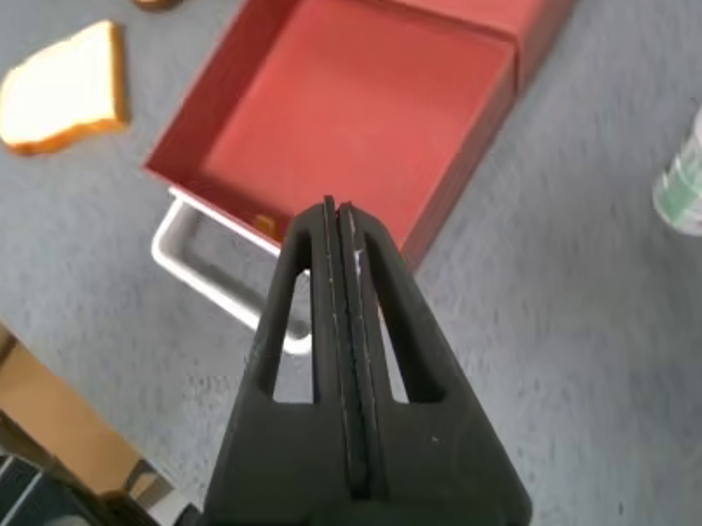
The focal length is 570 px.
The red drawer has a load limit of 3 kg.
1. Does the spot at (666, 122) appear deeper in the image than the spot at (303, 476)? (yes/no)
yes
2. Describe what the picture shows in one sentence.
A black gripper points toward an open red drawer with a white handle on a grey surface, with a slice of bread to the left and a green-and-white cylindrical item to the right.
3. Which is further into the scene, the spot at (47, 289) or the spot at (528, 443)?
the spot at (47, 289)
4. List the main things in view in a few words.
Open red drawer, bread slice, green-and-white cylindrical item, black gripper
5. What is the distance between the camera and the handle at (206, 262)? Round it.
~17 inches
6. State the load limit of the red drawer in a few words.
3 kg
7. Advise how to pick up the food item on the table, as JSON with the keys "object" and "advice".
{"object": "slice of bread", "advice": "Grip it lightly by the crust edges so that it isn't squashed."}
